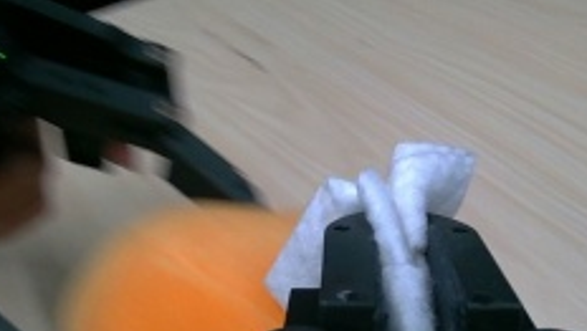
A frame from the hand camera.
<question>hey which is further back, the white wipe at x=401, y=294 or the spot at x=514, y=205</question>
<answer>spot at x=514, y=205</answer>
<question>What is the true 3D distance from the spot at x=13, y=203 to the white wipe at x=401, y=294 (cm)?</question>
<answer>17.1</answer>
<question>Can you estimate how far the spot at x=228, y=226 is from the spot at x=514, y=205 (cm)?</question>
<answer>19.9</answer>
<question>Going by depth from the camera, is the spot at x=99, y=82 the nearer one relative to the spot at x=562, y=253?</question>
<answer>Yep.</answer>
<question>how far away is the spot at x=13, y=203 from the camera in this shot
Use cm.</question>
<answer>20.9</answer>
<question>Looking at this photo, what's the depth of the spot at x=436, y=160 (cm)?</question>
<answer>12.1</answer>
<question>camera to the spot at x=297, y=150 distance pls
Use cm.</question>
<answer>34.3</answer>
